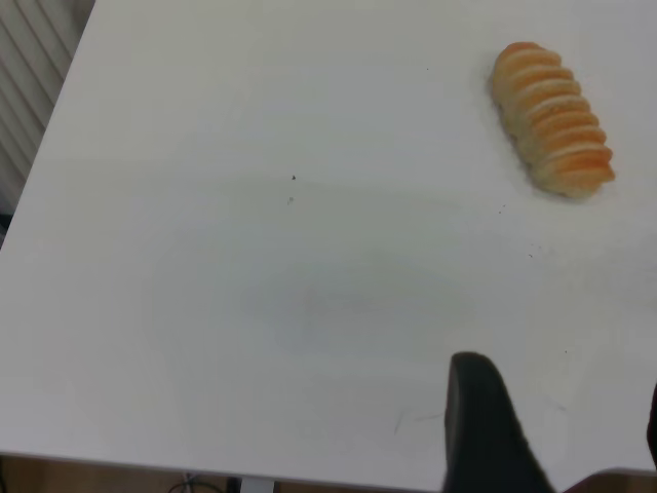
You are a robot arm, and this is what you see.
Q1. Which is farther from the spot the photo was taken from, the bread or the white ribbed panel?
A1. the white ribbed panel

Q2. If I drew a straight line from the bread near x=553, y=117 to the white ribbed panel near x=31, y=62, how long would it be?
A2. 56.6 cm

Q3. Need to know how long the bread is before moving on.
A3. 14.5 cm

